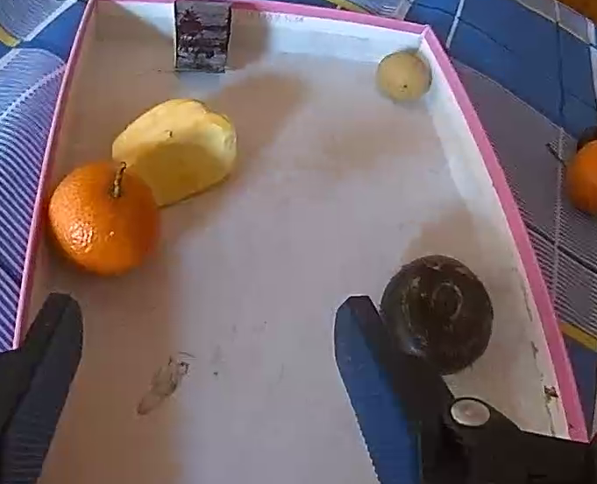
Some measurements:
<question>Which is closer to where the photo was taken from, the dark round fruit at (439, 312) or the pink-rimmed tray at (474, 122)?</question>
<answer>The dark round fruit.</answer>
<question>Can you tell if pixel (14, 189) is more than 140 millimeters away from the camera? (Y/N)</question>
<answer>Y.</answer>
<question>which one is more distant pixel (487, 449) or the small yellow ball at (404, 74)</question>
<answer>The small yellow ball at (404, 74).</answer>
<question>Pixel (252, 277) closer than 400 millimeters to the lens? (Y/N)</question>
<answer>Y.</answer>
